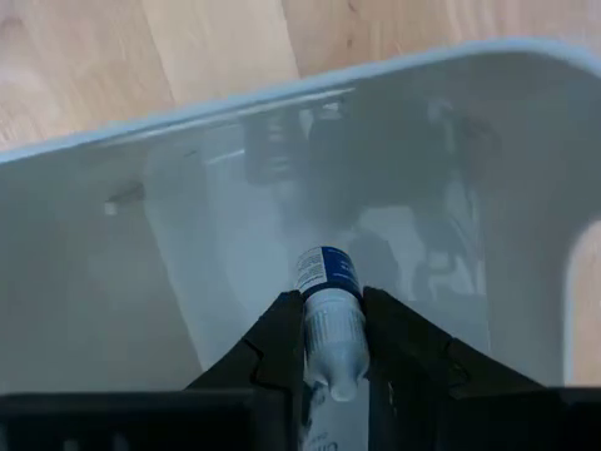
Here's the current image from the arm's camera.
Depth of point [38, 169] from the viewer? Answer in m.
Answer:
0.101 meters.
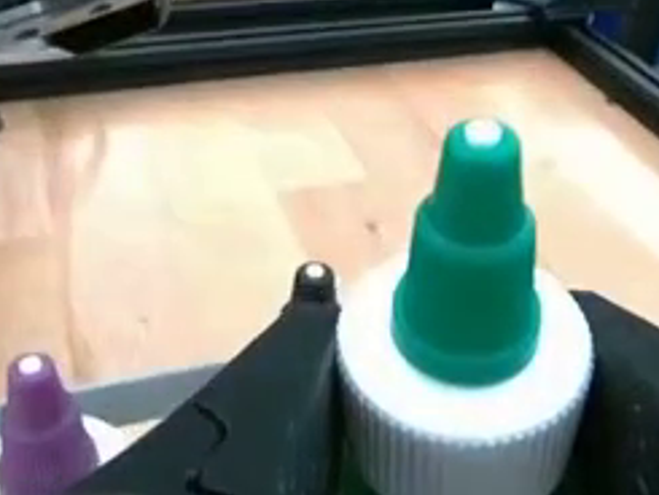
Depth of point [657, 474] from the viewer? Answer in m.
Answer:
0.078 meters.
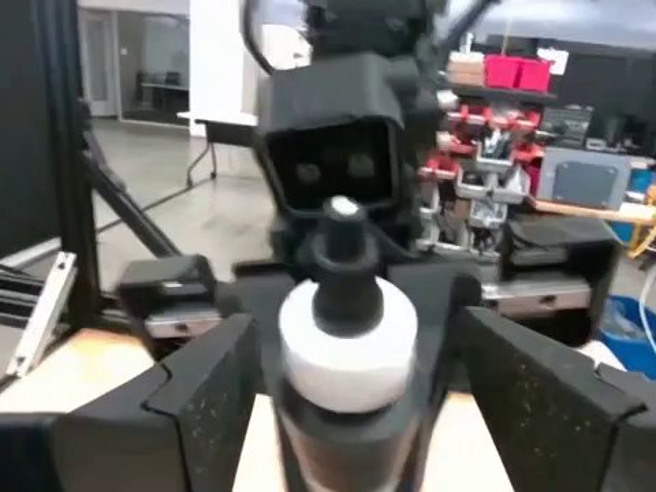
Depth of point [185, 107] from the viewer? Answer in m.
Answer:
5.061 meters.
